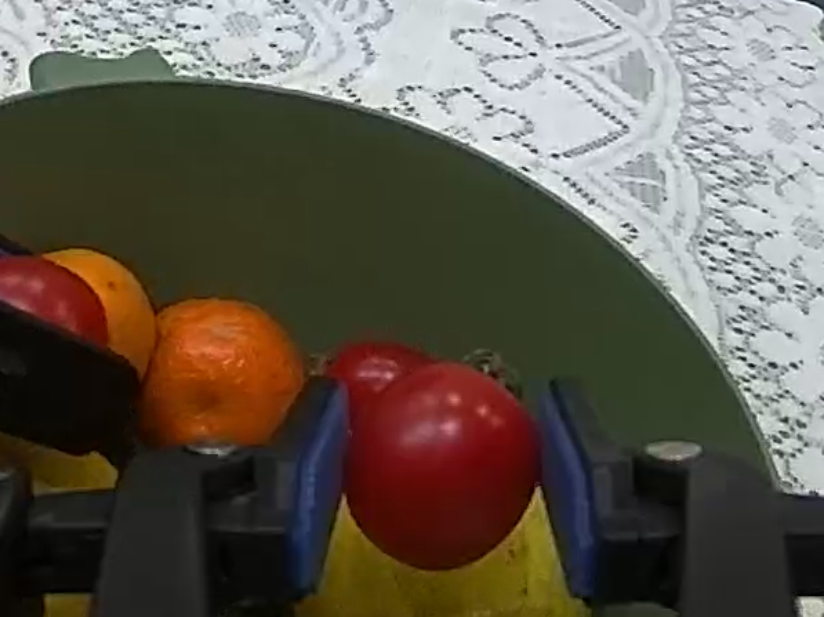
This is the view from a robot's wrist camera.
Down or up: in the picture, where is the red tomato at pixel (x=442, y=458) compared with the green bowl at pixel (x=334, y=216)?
down
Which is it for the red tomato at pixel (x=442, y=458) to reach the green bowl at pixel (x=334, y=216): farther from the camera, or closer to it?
farther
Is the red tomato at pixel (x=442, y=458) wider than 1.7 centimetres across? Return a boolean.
true
